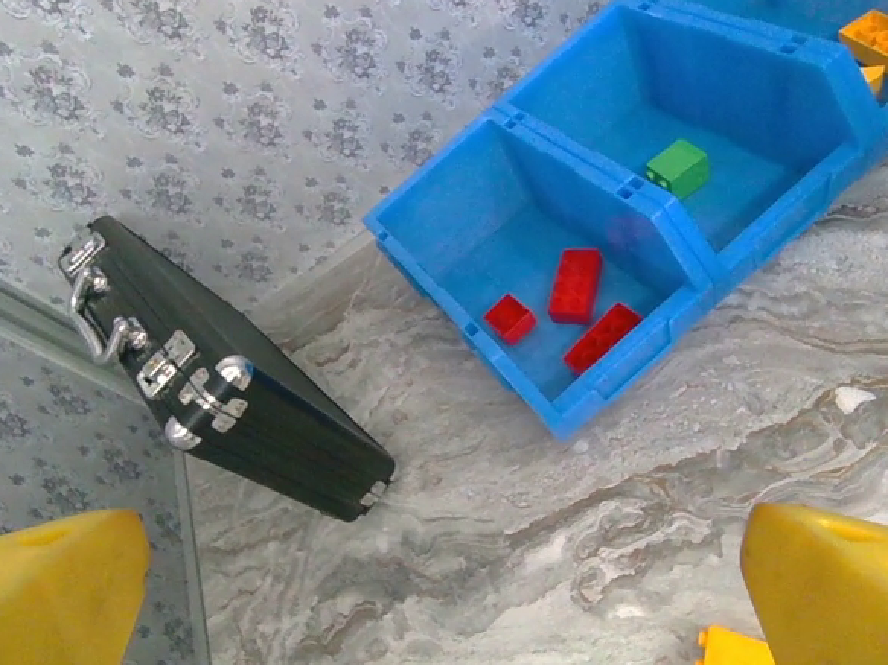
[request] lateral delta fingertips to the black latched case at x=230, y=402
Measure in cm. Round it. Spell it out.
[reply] left: twelve centimetres
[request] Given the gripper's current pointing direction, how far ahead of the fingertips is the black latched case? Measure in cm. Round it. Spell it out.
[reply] twenty-two centimetres
